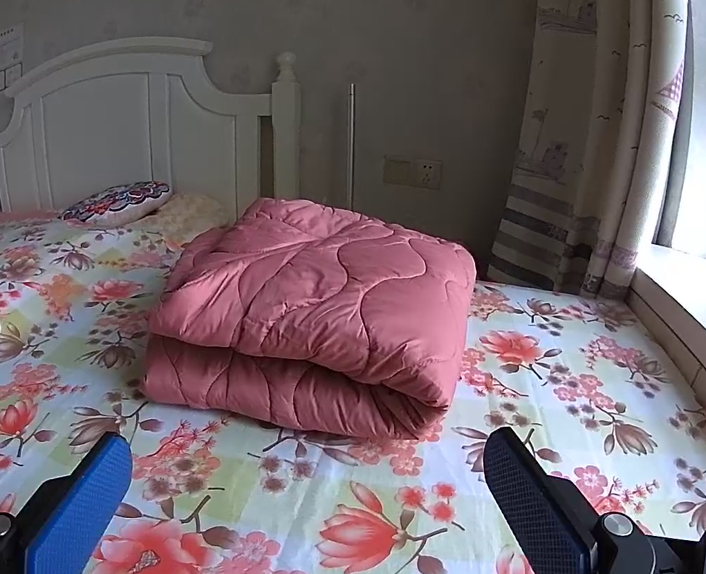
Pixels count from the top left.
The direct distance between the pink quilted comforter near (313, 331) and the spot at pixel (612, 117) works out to 28.4 inches.
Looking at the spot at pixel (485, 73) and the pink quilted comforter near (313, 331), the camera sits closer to the pink quilted comforter near (313, 331).
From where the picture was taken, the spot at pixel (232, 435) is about 12.2 inches away.
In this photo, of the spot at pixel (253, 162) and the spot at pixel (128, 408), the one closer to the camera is the spot at pixel (128, 408).
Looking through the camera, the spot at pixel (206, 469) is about 10.8 inches away.
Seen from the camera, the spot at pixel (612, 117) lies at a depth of 25.4 inches.
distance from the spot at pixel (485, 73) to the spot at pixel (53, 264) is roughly 46.9 inches
